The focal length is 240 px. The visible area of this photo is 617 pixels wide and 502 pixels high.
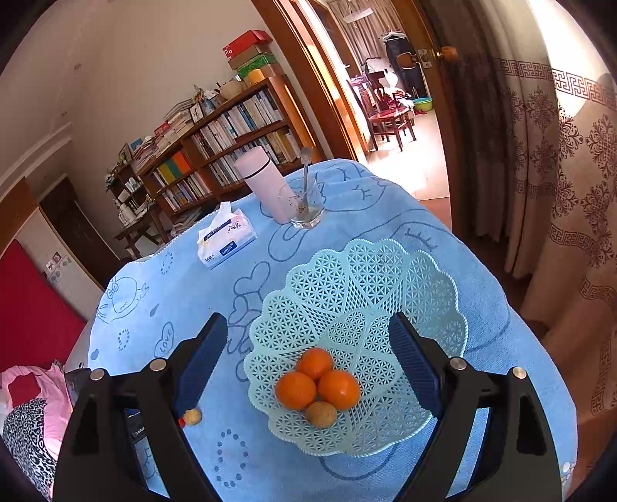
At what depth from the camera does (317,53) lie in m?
1.095

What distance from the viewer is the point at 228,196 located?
168.5cm

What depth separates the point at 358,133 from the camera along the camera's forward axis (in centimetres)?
224.5

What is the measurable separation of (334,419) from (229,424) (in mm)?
144

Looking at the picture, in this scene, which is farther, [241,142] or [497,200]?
[241,142]

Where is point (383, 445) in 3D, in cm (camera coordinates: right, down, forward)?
(5.4, 13.3, 11.7)

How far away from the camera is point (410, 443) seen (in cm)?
13.8

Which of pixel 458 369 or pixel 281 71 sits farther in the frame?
pixel 281 71

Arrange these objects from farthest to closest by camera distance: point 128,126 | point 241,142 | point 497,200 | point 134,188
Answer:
point 134,188 > point 128,126 > point 241,142 > point 497,200

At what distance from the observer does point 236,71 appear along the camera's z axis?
1.087 meters

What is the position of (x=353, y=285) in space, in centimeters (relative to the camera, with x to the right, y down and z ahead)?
(5.6, 3.8, 27.4)

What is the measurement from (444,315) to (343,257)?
13.2cm

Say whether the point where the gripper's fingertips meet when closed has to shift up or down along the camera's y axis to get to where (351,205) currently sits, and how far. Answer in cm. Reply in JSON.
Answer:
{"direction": "up", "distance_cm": 12.3}

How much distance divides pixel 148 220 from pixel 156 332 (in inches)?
80.00

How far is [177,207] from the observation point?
79.11 inches

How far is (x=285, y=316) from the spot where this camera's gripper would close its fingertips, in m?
0.151

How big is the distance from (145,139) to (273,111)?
4.010 ft

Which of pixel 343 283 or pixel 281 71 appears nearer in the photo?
pixel 343 283

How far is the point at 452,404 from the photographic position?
5.1cm

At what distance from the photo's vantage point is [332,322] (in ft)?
0.892

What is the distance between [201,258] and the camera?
18.11 inches

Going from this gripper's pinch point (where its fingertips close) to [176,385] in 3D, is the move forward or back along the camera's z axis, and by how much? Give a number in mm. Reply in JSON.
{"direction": "back", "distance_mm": 66}

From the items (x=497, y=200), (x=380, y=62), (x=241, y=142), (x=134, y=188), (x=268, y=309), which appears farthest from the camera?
(x=380, y=62)

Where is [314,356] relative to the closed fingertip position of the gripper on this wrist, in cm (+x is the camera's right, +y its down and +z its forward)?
(0.7, 6.5, 9.0)

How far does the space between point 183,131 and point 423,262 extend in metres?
1.689

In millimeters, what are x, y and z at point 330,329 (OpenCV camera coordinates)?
(29, 89, 267)

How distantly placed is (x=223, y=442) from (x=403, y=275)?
0.285 meters
